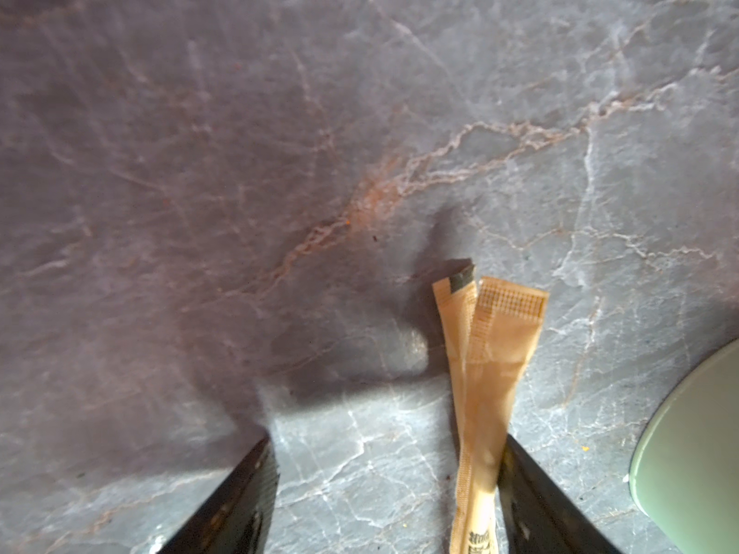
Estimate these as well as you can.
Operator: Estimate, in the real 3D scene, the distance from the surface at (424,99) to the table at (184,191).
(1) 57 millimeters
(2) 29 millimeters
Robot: 1
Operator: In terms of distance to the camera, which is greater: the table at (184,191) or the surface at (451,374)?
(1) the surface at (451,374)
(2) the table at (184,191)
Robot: 1
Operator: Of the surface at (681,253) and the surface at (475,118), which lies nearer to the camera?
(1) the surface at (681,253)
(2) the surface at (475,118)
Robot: 2
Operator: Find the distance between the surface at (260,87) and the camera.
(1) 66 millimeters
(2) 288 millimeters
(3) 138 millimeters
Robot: 1
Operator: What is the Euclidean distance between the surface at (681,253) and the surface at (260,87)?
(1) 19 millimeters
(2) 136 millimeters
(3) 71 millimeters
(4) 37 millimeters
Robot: 2
